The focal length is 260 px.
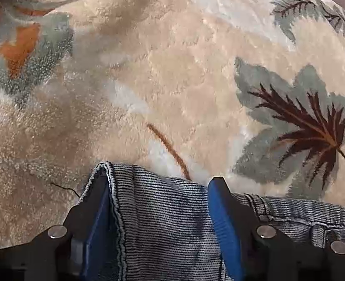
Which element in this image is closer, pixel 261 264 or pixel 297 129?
pixel 261 264

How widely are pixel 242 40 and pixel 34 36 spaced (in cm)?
15.9

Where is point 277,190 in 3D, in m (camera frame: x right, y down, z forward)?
(0.072, 0.035, 0.162)

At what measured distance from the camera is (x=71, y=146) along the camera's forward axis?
118 millimetres

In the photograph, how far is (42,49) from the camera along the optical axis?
0.372ft

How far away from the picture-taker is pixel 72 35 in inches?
4.88

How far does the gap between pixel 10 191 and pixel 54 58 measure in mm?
70

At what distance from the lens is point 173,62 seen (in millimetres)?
163

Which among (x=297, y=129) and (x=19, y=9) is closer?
(x=19, y=9)

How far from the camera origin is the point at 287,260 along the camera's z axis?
65 millimetres

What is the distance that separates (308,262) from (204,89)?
124mm

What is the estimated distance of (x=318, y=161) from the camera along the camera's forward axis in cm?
18.5

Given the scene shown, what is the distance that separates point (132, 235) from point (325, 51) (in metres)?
0.27

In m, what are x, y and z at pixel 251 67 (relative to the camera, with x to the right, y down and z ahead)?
(0.063, -0.056, 0.189)

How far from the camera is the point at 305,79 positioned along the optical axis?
20.9 centimetres

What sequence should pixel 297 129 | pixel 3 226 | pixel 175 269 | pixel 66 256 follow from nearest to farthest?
pixel 66 256
pixel 3 226
pixel 175 269
pixel 297 129

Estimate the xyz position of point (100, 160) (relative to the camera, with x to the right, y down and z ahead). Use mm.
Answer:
(-36, 10, 127)

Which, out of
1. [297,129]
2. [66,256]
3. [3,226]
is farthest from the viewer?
[297,129]

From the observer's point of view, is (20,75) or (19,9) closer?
(20,75)

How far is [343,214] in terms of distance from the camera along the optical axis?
167mm

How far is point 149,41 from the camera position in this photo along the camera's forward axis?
0.526ft

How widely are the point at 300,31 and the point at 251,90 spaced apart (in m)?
0.13

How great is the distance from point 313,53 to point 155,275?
0.25 meters
